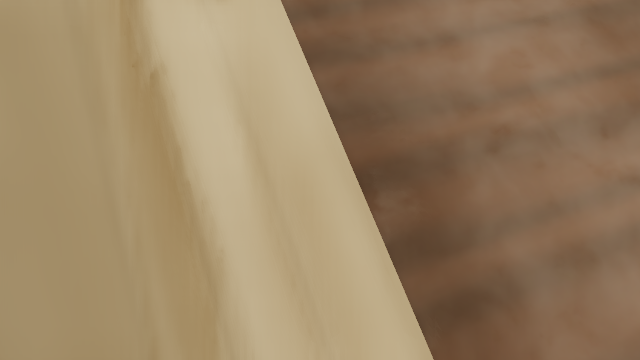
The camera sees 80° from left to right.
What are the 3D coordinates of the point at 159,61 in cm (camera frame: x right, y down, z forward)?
(-8.7, -6.4, 20.5)

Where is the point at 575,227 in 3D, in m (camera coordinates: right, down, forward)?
(0.182, 0.034, 0.271)

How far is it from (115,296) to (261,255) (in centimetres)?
10.6

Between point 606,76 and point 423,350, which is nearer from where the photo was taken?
point 423,350

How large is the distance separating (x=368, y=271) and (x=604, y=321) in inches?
6.39

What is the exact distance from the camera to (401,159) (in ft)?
0.88

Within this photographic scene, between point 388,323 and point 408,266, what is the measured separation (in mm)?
38

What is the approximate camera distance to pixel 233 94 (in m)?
0.25

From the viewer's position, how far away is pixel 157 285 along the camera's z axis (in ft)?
0.40

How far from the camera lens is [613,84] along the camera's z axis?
1.064 feet

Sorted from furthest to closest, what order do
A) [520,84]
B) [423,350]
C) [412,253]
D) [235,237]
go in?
[520,84] > [412,253] > [423,350] > [235,237]

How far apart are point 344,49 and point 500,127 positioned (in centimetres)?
13.4

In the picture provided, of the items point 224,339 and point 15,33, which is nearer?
point 15,33

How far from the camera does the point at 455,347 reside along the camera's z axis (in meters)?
0.23

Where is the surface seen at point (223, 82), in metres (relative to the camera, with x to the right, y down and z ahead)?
(-0.062, -0.062, 0.243)

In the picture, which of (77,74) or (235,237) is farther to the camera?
(235,237)

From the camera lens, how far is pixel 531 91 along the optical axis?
308mm

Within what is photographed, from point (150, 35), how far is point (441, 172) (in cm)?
20.4

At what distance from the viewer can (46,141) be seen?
0.08 meters

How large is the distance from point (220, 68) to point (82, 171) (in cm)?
16.5

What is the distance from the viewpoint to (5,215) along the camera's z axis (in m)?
0.06

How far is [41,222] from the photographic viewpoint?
0.07 m

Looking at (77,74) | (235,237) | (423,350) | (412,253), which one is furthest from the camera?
(412,253)
